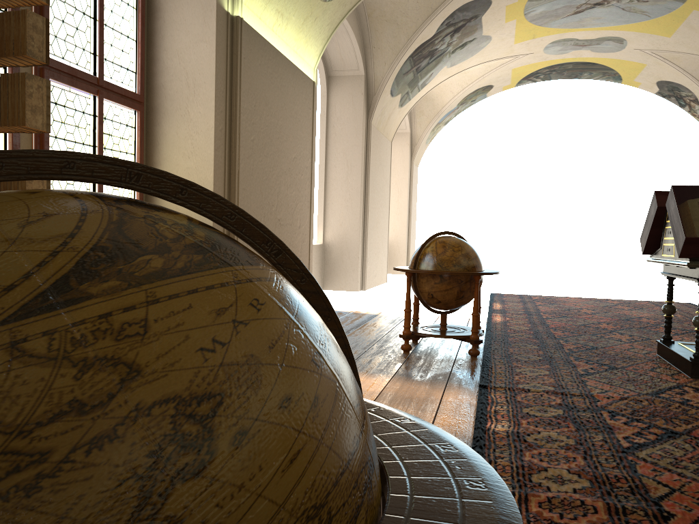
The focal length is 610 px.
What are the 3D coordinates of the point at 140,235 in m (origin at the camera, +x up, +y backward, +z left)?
(0.04, -0.70, 0.24)

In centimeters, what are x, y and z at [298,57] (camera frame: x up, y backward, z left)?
(342, -957, 80)

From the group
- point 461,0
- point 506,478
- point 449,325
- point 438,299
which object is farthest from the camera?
point 461,0

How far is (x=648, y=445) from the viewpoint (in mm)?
3983

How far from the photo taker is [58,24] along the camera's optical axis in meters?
5.77

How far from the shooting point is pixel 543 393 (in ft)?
17.2

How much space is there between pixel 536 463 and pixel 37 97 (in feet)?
11.1

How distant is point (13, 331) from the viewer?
0.54 meters

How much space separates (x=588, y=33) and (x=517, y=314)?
11.0 meters

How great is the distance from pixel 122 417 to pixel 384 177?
55.5 ft

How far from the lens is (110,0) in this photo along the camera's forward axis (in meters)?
6.51

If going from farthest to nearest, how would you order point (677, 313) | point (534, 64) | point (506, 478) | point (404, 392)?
point (534, 64)
point (677, 313)
point (404, 392)
point (506, 478)

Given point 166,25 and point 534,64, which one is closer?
point 166,25

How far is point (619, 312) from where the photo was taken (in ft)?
38.5

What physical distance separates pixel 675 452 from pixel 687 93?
20217 mm

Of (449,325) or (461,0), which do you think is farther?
(461,0)

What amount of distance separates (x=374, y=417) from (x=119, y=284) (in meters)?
0.69

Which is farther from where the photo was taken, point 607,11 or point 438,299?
point 607,11

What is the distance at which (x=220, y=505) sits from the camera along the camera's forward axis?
555 mm

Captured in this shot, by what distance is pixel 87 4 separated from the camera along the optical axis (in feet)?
20.2

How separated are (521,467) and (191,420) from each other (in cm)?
331

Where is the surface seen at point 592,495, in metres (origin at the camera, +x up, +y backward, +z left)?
(-1.16, -3.17, -1.27)

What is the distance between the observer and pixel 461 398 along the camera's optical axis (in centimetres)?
513
